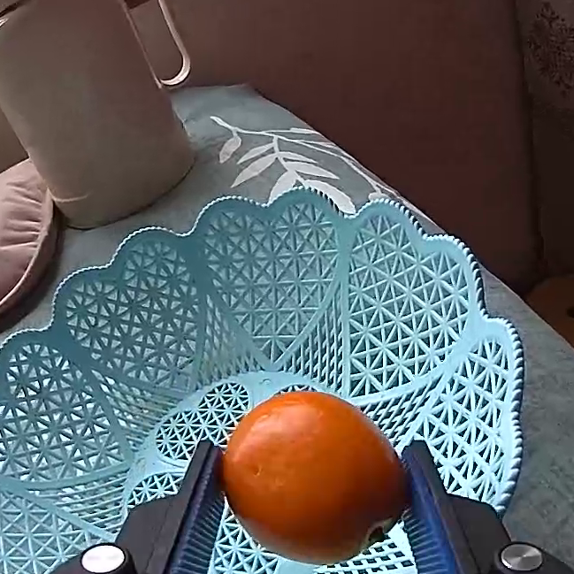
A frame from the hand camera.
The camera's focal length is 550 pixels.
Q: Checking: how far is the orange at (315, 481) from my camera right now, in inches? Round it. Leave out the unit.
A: 4
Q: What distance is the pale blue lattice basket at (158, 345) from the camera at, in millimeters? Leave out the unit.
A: 250
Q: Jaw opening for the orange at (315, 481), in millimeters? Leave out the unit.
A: 35
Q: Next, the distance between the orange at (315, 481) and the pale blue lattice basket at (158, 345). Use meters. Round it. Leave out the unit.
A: 0.17
